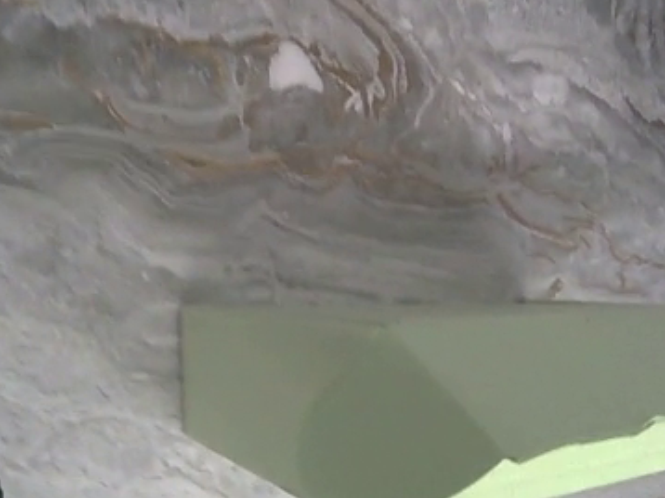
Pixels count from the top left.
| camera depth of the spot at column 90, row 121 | 21.7 cm. |
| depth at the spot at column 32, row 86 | 20.8 cm. |
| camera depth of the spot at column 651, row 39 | 37.1 cm. |
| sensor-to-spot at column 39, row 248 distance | 20.8 cm. |
